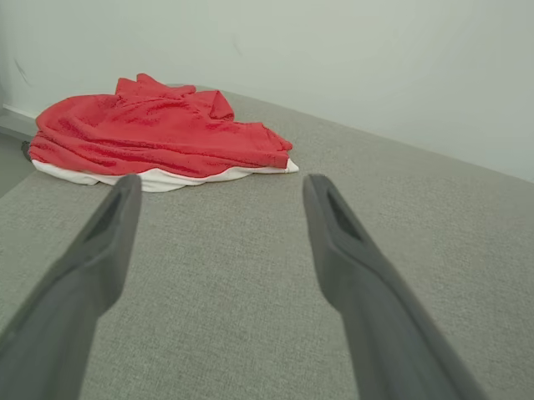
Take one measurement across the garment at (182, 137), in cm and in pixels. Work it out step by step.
Actual span ≈ 26.3 cm
Endpoints: (37, 120), (290, 150)
Apparent span = √((290 − 37)² + (150 − 120)²) = 255 px
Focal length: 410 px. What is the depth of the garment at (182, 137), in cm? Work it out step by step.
Distance = focal length × actual span ÷ apparent span = 410 × 26.3 ÷ 255 = 42.3 cm
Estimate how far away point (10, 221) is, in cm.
32.7
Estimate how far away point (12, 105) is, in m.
0.913
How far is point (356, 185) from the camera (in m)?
0.404
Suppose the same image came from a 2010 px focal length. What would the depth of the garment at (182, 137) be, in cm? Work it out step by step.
Distance = focal length × actual span ÷ apparent span = 2010 × 26.3 ÷ 255 = 207.3 cm
